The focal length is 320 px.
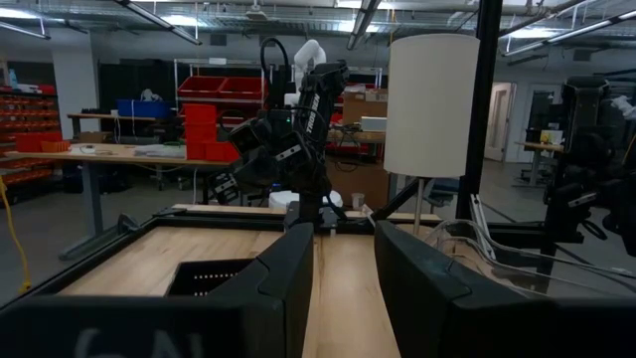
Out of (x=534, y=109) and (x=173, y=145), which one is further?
(x=534, y=109)

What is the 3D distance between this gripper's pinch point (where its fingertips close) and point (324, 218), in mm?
639

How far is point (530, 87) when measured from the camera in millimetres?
4959

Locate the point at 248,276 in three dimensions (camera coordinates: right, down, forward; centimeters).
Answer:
(-1.5, 2.0, 6.7)

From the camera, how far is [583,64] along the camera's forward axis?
15.906 feet

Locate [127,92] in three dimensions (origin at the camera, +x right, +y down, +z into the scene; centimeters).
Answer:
(-284.4, -131.3, 470.1)

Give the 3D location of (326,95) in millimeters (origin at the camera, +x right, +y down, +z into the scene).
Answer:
(13, -195, 728)

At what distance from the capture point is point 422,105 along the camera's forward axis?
0.556 metres

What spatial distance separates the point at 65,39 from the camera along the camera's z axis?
4752 mm

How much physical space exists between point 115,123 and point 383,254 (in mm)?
4213

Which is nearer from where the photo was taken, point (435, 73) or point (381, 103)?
point (435, 73)

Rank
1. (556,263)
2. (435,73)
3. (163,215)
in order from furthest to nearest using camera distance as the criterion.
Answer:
(163,215) → (556,263) → (435,73)

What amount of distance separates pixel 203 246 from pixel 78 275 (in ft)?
0.667

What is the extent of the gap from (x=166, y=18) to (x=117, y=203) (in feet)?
9.605

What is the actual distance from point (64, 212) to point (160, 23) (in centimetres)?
295.0

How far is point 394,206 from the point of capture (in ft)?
2.398

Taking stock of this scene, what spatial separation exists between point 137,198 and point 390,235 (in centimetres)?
391.4

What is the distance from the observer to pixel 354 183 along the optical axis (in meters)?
2.350

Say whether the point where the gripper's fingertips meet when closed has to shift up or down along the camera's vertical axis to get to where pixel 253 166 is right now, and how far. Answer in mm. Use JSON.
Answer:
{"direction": "up", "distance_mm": 43}

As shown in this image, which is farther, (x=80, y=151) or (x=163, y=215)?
(x=80, y=151)

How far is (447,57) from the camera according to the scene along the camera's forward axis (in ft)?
1.749

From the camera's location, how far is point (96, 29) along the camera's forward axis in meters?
4.932

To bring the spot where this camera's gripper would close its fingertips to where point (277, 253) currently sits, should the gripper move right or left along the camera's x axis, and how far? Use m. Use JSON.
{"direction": "left", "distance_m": 0.021}

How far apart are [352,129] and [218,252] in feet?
5.495

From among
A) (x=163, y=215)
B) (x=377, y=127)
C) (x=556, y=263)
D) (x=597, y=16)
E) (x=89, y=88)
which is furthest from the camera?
(x=89, y=88)

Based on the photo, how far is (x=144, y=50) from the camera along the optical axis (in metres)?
4.927

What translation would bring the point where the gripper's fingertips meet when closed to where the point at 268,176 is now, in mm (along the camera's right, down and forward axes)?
(-91, -28, 392)
